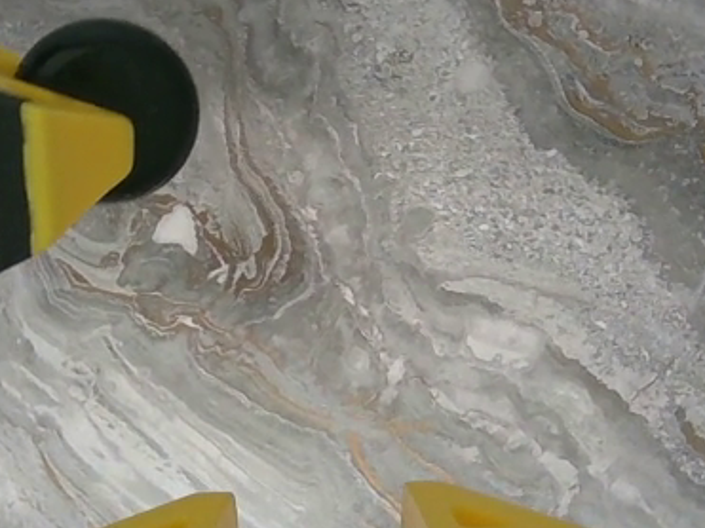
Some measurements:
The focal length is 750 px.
Tell me how far into the scene the spot at pixel (x=599, y=152) sits, measured from the camera. Answer in meters. No need to be exact.

0.24 meters

Distance of the spot at pixel (x=487, y=396) from the lens, in meters? No need to be exact.

0.25 meters

Estimate the camera's range to the spot at pixel (x=681, y=452). Answer in meters. No need to be exact.

0.22 meters

Tell me the distance from the viewpoint to the spot at pixel (x=502, y=82). Answer in meters. No need to be exact.

0.26 meters

Find the depth of the spot at pixel (x=21, y=168). Answer in meters. No need to be exact.

0.16 meters

If I'm looking through this camera, how far away is the spot at pixel (x=265, y=320), in meters? No need to be exact.

0.28 meters

